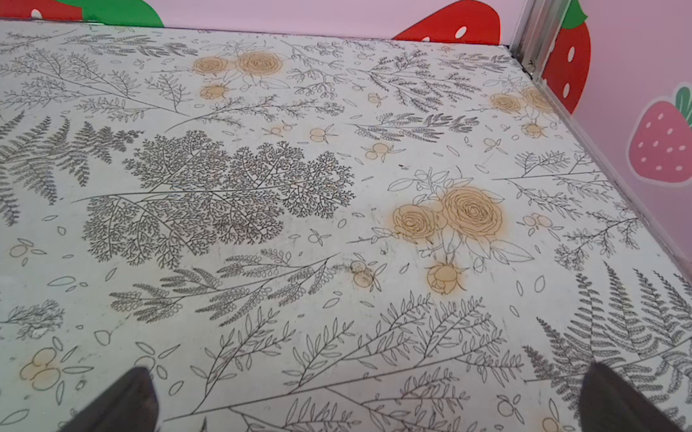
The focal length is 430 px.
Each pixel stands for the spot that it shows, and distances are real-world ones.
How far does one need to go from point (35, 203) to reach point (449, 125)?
0.916ft

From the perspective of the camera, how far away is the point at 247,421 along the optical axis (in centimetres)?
19.1

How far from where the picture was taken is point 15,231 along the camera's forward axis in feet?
0.792

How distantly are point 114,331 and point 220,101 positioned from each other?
17.9 centimetres

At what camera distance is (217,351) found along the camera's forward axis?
209mm

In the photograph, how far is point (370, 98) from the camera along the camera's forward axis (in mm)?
356

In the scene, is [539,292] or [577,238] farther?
[577,238]

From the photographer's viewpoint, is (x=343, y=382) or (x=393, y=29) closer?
(x=343, y=382)

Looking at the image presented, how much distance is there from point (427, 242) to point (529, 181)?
102 millimetres

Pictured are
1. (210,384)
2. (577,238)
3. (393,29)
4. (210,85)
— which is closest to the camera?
(210,384)

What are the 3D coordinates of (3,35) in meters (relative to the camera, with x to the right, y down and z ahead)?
(-0.290, -0.144, 0.364)

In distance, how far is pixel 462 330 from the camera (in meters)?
0.226

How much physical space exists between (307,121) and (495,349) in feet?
0.643

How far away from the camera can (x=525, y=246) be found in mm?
266

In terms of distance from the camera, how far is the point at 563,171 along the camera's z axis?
317 millimetres

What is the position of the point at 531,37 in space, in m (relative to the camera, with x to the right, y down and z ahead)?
(0.213, -0.191, 0.462)

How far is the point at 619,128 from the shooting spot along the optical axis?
1.254 ft

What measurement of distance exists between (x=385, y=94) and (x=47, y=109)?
251mm

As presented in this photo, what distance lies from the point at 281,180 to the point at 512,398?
0.171 m

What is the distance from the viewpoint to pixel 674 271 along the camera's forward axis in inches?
10.36

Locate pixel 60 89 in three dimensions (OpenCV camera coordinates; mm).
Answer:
(-212, -90, 324)

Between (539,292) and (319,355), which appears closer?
(319,355)

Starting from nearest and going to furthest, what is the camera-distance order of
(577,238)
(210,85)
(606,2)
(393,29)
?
(577,238) < (210,85) < (606,2) < (393,29)
